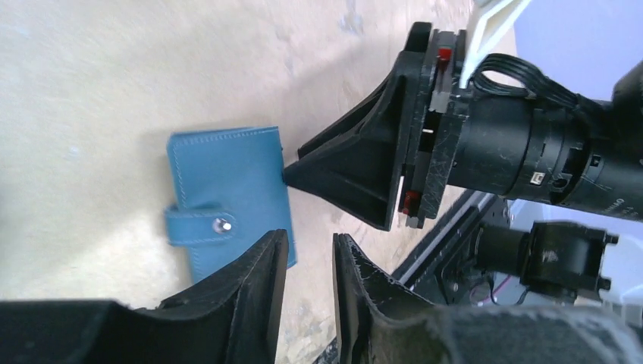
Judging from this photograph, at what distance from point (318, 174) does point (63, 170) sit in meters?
0.137

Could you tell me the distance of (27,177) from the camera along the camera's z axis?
0.515 feet

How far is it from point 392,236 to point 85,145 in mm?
278

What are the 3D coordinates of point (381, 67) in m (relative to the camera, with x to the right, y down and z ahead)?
(0.053, -0.114, 0.316)

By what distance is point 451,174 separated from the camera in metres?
0.172

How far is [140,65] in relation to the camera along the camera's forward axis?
7.26 inches

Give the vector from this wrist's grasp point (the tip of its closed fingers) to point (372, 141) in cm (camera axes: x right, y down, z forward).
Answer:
(3.3, -4.8, 2.9)

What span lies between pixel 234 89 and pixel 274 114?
3.5cm

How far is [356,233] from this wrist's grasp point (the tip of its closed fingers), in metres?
0.171

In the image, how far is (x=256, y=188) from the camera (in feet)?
0.712

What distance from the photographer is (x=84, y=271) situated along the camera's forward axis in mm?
175

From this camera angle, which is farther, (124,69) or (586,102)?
(124,69)

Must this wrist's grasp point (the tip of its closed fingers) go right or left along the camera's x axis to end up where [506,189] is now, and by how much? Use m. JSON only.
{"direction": "right", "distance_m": 0.101}

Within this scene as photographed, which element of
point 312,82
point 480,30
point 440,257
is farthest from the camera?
point 440,257

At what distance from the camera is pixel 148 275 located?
19.6cm

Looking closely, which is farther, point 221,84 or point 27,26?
point 221,84

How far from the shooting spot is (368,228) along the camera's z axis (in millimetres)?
324

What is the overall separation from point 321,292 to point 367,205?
11.9 centimetres

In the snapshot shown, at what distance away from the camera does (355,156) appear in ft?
0.622

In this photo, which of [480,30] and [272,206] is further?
[272,206]

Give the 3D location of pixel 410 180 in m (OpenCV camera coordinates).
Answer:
(0.047, -0.003, 0.182)

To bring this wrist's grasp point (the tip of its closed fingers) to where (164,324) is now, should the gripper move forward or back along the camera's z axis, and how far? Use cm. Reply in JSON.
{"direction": "back", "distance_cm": 10.7}

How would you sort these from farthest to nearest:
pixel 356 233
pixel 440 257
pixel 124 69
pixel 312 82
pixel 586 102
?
pixel 440 257
pixel 356 233
pixel 312 82
pixel 124 69
pixel 586 102

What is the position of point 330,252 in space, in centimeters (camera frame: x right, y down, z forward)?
(0.4, 6.1, 29.2)

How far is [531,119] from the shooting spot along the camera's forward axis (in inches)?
6.13

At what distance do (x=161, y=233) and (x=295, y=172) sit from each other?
0.300ft

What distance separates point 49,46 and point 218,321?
178 mm
